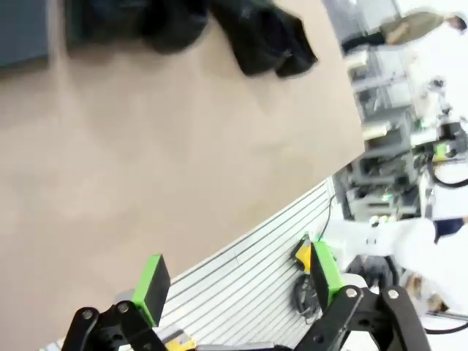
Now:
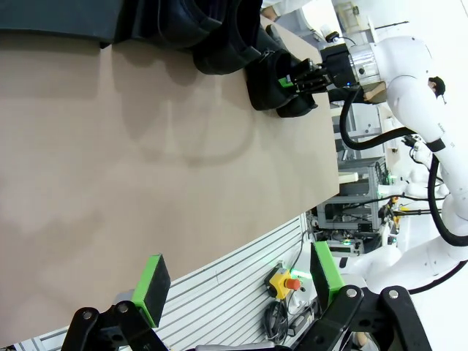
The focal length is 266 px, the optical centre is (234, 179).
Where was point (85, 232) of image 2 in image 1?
[72, 247]
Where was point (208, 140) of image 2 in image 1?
[194, 125]
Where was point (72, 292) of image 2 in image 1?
[71, 304]
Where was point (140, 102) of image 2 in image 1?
[107, 102]
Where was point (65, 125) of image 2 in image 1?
[33, 147]
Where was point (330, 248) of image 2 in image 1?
[369, 206]
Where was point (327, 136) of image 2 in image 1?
[341, 92]
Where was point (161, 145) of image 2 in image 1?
[139, 142]
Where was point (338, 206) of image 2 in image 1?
[373, 160]
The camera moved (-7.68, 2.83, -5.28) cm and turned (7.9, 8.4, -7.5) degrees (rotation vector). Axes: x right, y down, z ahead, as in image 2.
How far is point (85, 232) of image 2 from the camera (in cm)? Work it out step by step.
In image 1: (72, 247)
Lens distortion: too large to triangulate
Estimated depth ≈ 31.4 cm
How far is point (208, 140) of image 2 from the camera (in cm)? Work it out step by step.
In image 1: (194, 125)
Lens distortion: small
Corrected for the turn = (194, 125) rotated by (-7.9, -8.4, 7.5) degrees = (159, 154)
Parallax in x = 159 − 208 = -49 px
Pixels from centre = 159 − 234 = -75 px
Depth = (focal length × move right − pixels from centre × move ahead) / parallax = (266 × (-7.68) − (-75) × (-5.28)) / (-49) = (-2042.88 − 396) / (-49) = -2438.88 / (-49) = 49.8 cm
